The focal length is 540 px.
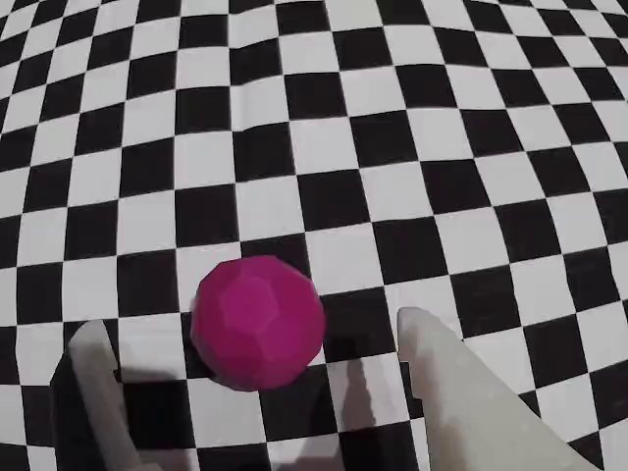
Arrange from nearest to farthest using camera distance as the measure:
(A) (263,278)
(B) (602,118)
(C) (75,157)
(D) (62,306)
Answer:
1. (A) (263,278)
2. (D) (62,306)
3. (C) (75,157)
4. (B) (602,118)

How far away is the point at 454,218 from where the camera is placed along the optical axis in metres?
0.165

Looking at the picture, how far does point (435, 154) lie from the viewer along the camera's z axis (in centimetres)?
17.4

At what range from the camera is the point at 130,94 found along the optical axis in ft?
0.576

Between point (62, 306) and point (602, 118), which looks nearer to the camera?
point (62, 306)

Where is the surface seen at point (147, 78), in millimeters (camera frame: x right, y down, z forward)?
(-76, -57, 179)

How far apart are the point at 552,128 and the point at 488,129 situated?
0.088 feet

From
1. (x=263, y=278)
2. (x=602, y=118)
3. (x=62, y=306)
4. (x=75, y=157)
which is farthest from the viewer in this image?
(x=602, y=118)

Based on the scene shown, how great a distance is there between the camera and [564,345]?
15.1 cm

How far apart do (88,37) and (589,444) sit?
24.1 cm

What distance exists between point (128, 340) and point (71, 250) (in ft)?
0.121

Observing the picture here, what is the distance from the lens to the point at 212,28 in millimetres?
191

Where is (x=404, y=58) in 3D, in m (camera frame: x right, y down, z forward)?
(0.019, -0.064, 0.190)

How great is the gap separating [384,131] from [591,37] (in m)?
0.119

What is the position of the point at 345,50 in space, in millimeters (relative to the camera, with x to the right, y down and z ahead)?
(-3, -67, 189)

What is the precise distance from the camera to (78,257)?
149mm

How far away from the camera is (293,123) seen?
175 mm

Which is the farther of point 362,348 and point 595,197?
point 595,197

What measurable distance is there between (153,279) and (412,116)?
0.329 feet

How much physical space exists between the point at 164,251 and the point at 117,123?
0.180 feet

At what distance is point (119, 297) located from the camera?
0.478ft

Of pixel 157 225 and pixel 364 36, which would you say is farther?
pixel 364 36

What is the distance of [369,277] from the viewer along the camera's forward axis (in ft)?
0.509
